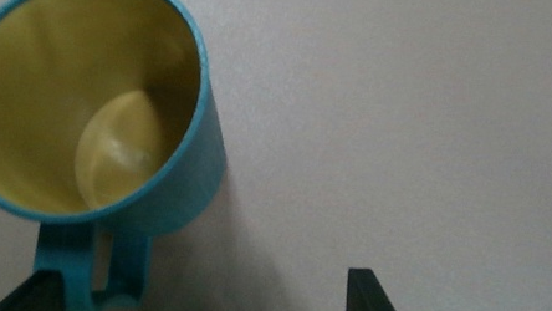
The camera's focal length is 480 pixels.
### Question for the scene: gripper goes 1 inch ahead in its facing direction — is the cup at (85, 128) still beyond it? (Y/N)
Y.

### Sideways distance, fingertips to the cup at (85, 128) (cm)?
Probably 6.1 centimeters to the left.

